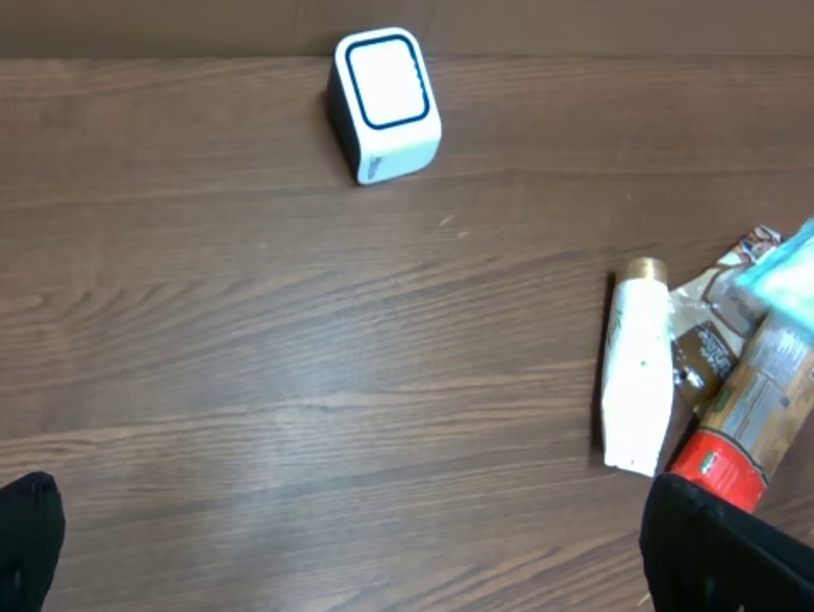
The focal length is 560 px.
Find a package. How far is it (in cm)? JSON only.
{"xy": [758, 409], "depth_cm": 52.6}
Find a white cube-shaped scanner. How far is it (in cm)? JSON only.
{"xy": [384, 111], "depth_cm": 52.7}
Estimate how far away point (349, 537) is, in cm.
47.2
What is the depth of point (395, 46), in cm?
52.9
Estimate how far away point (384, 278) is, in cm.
55.1
